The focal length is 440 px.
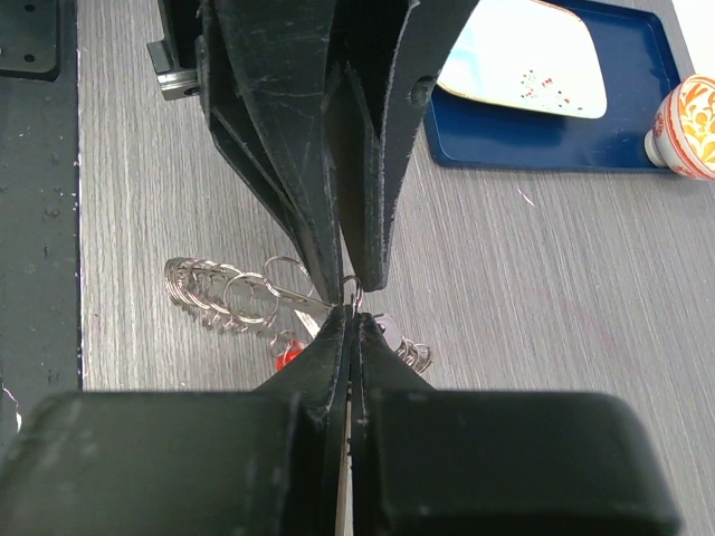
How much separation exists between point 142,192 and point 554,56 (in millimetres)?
422

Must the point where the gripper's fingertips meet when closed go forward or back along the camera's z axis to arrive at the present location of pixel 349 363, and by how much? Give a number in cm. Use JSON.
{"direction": "back", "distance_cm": 5.4}

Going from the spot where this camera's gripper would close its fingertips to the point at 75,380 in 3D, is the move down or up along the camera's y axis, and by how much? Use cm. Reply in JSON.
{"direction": "down", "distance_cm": 5.1}

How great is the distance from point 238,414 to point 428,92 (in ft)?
0.36

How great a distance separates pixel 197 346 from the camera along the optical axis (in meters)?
0.29

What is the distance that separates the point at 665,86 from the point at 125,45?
58.3cm

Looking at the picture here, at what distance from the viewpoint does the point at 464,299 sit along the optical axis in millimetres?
366

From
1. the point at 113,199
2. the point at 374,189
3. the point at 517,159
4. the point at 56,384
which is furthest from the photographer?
the point at 517,159

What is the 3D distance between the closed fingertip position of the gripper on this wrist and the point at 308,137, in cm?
6.4

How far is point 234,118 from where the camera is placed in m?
0.14

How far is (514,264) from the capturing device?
1.285ft

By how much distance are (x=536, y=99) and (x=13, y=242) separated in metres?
0.45

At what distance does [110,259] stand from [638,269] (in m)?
0.47

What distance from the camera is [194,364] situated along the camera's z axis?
0.29 m

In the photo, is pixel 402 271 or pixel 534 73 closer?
pixel 402 271

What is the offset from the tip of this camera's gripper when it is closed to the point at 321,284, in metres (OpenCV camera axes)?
(-0.011, -0.012, 0.007)

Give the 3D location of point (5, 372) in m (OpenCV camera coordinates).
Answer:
(-0.207, 0.061, 0.253)

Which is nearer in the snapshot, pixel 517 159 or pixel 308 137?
pixel 308 137

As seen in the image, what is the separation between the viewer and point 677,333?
0.44 meters

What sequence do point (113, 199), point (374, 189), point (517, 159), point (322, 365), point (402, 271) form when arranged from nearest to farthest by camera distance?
point (322, 365) → point (374, 189) → point (113, 199) → point (402, 271) → point (517, 159)

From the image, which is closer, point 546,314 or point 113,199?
point 113,199

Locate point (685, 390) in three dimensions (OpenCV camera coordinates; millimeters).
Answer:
(318, 120, 422)

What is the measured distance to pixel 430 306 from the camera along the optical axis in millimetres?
354

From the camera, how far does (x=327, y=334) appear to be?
0.12 m

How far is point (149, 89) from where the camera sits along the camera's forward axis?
320 mm

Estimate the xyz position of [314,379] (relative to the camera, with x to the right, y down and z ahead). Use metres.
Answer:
(-0.009, 0.022, 0.085)

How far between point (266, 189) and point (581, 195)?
38.1 centimetres
